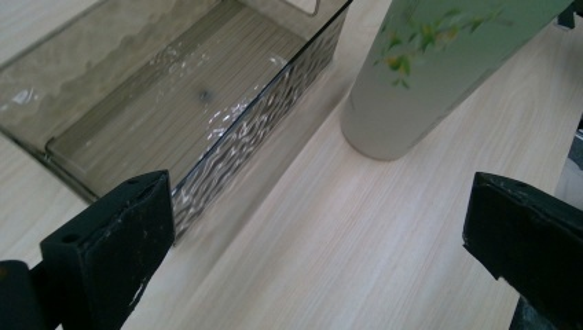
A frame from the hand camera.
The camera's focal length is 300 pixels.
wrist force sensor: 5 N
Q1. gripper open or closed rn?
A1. Open

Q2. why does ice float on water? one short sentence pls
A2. Ice floats because it is less dense than liquid water.

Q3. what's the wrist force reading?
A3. 5 N

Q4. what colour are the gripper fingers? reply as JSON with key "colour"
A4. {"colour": "black"}

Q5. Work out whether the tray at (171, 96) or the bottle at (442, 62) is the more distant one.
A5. the tray

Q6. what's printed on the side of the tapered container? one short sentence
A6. It has a print of small flowers and leaves.

